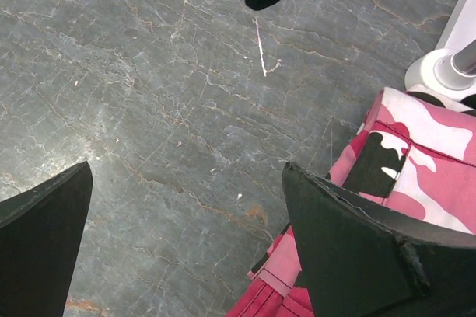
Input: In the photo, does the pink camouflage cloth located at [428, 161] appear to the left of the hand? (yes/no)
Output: No
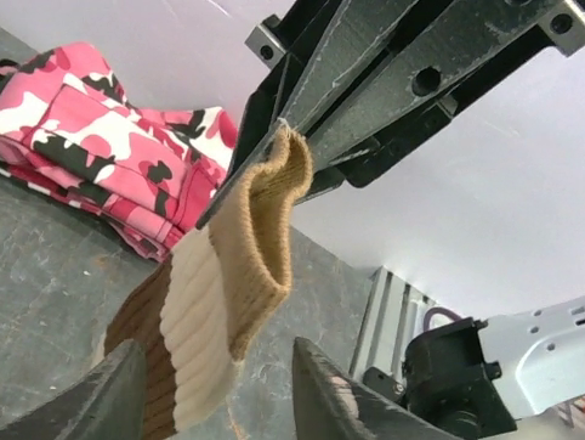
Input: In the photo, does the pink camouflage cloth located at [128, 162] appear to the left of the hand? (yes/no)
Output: Yes
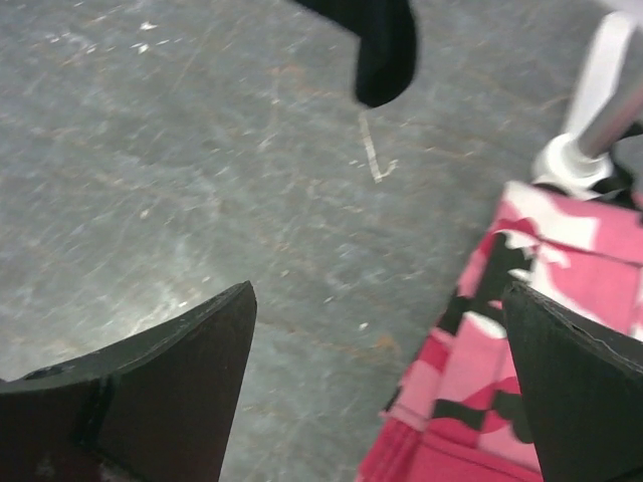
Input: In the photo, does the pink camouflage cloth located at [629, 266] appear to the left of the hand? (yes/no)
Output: No
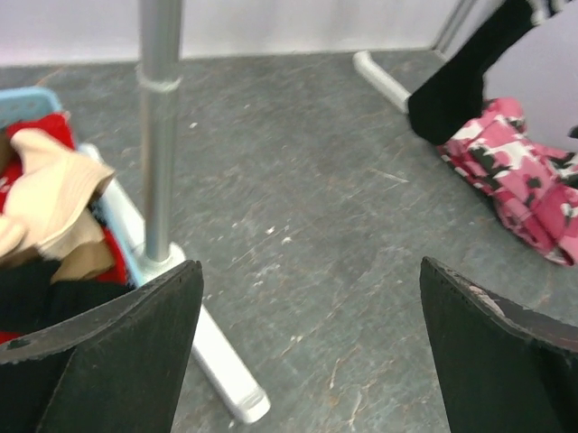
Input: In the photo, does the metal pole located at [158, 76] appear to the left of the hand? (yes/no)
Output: Yes
